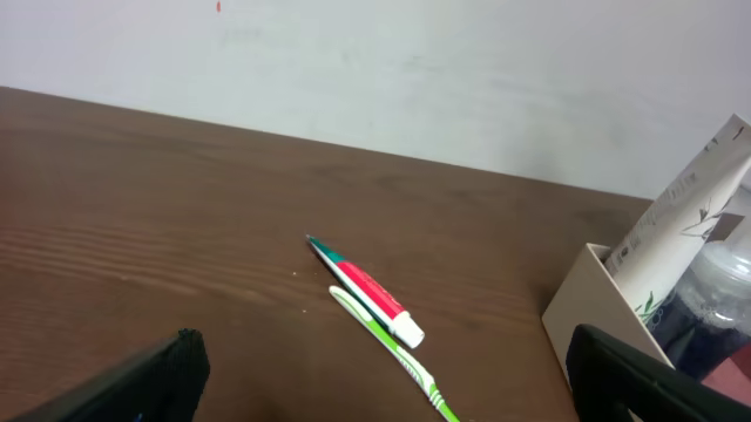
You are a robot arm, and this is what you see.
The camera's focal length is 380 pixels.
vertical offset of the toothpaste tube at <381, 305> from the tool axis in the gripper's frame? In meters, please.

0.134 m down

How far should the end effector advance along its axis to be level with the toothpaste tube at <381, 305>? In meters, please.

approx. 0.176 m

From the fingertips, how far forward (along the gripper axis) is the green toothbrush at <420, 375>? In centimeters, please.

approx. 12.4 cm

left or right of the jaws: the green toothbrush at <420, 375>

right

